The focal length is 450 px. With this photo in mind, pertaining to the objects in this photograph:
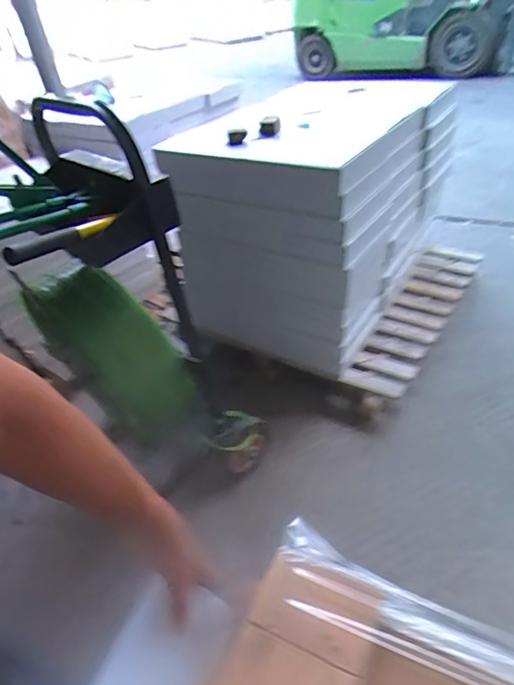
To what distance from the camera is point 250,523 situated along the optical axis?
137.3 centimetres

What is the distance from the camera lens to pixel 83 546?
1.237 metres

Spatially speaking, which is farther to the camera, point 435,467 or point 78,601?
point 435,467

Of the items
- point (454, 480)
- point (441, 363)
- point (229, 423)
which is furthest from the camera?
point (441, 363)

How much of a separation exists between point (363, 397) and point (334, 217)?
0.595 metres

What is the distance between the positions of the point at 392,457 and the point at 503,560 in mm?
372

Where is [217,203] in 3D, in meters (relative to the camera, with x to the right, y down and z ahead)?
(-0.123, -0.434, 1.399)

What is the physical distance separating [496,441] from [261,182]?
108.2cm

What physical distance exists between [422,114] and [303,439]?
110.1 cm

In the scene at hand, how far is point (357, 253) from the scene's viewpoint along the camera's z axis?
135.7 centimetres

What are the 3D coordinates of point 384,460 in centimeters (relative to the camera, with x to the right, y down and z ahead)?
(38.5, 35.7, 135.6)

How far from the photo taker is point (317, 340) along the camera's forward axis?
4.651ft

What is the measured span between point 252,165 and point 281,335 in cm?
54.3

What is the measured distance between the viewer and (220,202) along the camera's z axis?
138.8 cm

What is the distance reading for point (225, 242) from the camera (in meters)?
1.457

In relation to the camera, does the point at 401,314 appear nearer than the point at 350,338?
No

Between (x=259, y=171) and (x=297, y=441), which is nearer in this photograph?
(x=259, y=171)

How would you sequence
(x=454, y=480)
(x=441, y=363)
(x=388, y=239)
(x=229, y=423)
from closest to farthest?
(x=229, y=423) → (x=454, y=480) → (x=388, y=239) → (x=441, y=363)

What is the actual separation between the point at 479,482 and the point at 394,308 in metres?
0.689

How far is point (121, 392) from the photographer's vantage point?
1.052 metres

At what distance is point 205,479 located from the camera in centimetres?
146.9

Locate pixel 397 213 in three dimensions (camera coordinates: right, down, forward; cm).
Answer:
(44.4, -40.7, 141.2)

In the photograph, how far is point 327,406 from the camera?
151.0 cm
